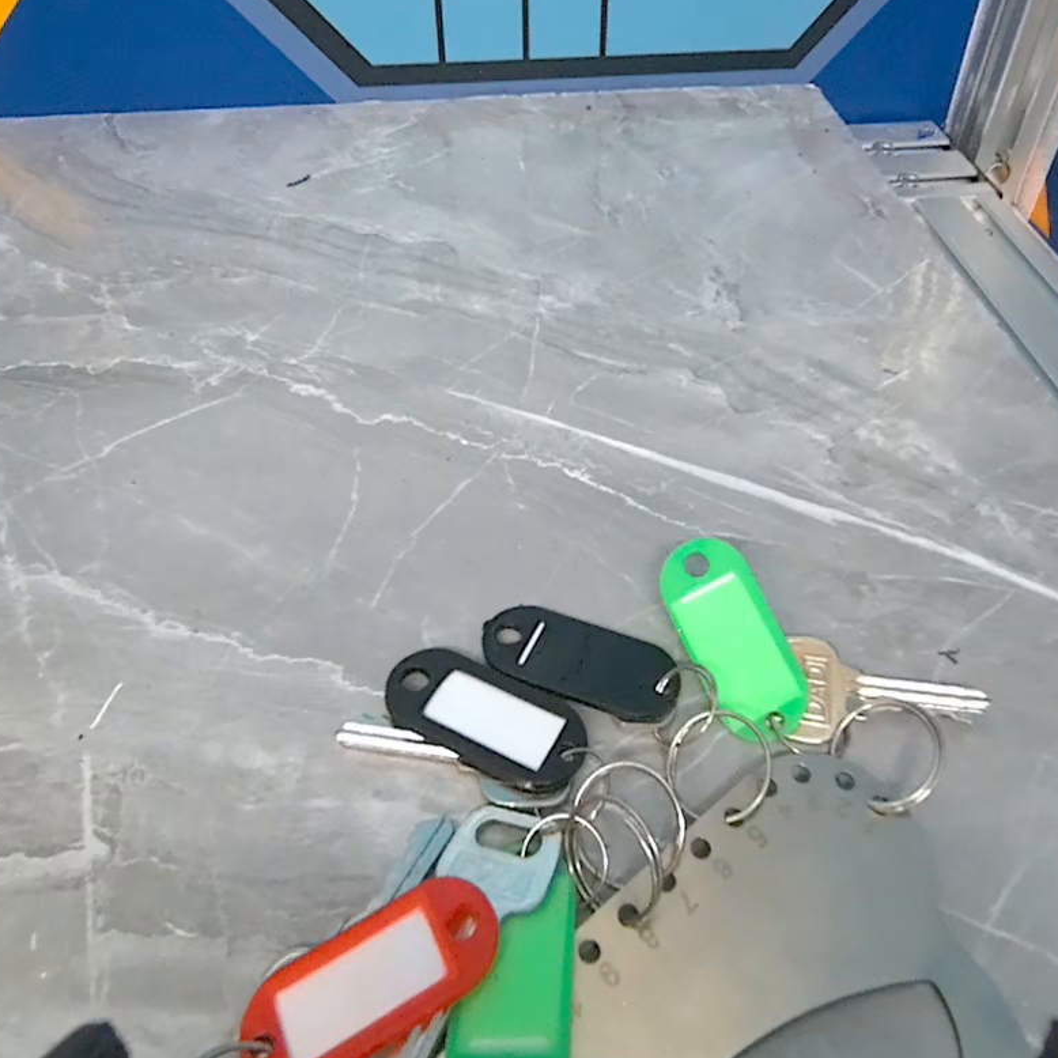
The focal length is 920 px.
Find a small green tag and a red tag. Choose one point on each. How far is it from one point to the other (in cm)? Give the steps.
Small green tag: pixel (517, 1016), depth ~ 16.4 cm
Red tag: pixel (362, 987), depth ~ 16.8 cm
Difference across the image ~ 2.9 cm
Depth difference = 16.8 - 16.4 = 0.4 cm
Straight-line distance = sqrt(difference across the image**2 + depth difference**2) = sqrt(2.9**2 + 0.4**2) = 2.9 cm
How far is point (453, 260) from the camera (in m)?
0.334
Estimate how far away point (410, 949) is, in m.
0.171
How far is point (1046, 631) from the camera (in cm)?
23.3
